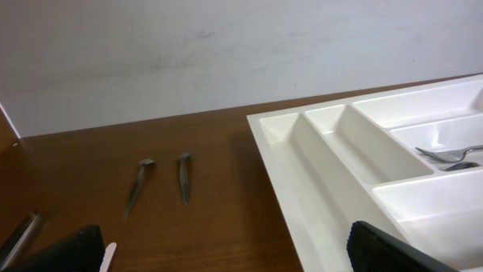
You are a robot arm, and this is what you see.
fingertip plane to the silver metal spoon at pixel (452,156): 24.4 cm.
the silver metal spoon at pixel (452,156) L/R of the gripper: Right.
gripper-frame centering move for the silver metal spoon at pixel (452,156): 31.2 cm right, 10.0 cm down.
